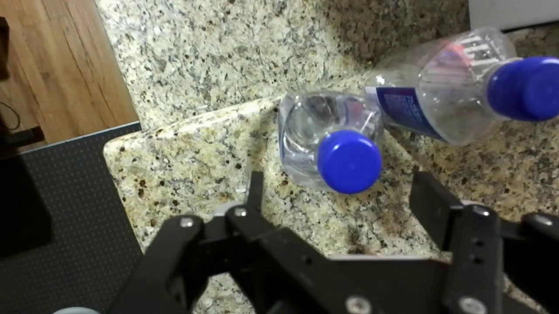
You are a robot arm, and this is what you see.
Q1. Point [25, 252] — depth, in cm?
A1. 128.6 centimetres

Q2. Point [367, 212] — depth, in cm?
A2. 34.7 centimetres

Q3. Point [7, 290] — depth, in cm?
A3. 132.5 centimetres

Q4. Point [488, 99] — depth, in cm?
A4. 16.5 centimetres

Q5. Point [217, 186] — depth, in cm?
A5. 33.3 centimetres

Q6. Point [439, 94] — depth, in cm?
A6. 18.8 centimetres

